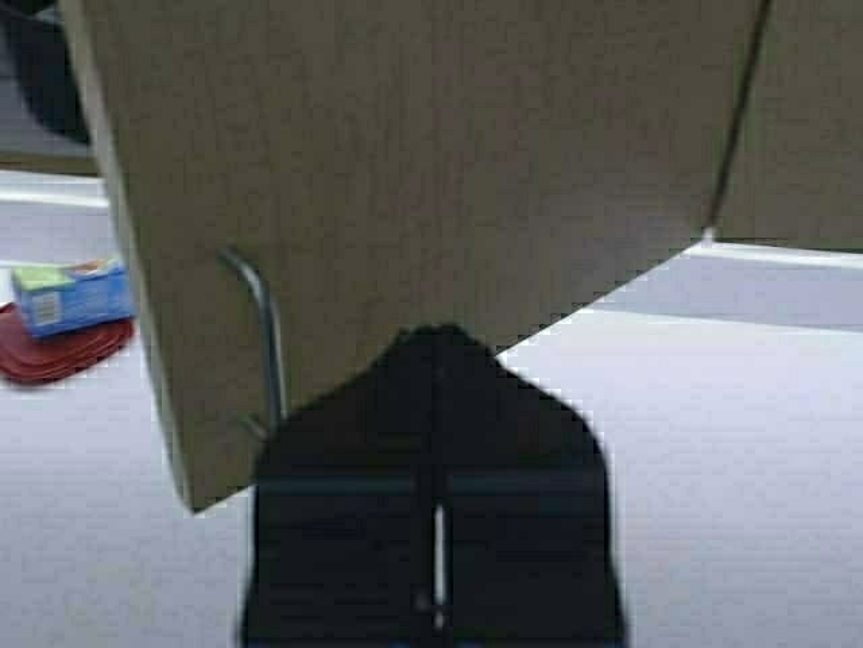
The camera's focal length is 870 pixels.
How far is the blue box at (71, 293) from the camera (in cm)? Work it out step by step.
Physical span: about 6.6 cm
Edge pixels: (66, 266), (79, 327)
Span in pixels = sqrt((79 - 66)^2 + (327 - 266)^2) = 62 px
Depth = focal length * physical span / span in pixels = 870 * 6.6 / 62 = 92.6 cm
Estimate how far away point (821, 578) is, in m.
0.77
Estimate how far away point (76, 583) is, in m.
0.72
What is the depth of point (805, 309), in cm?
100.6
